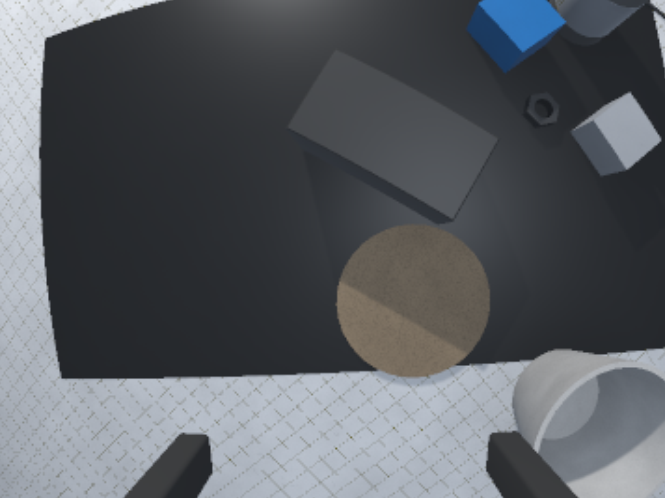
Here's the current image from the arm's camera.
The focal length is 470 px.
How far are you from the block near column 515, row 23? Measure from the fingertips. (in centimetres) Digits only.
23.8
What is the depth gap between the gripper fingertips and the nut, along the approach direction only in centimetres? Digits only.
14.8
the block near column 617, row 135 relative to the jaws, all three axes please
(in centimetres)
15.3 to the right, 12.4 up, 12.2 forward
